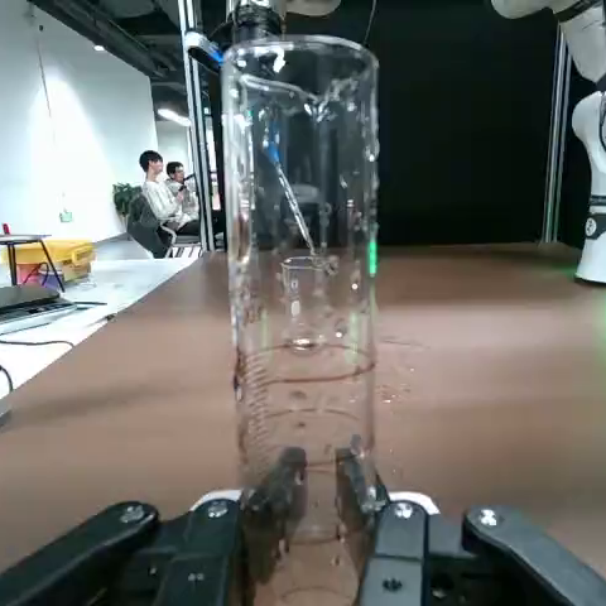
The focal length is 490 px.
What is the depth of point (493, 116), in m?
1.592
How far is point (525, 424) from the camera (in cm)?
46.7
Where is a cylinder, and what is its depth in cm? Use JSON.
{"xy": [301, 95], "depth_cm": 10.2}
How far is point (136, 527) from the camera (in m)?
0.100
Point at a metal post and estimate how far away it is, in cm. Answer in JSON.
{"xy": [558, 123], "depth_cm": 159.5}
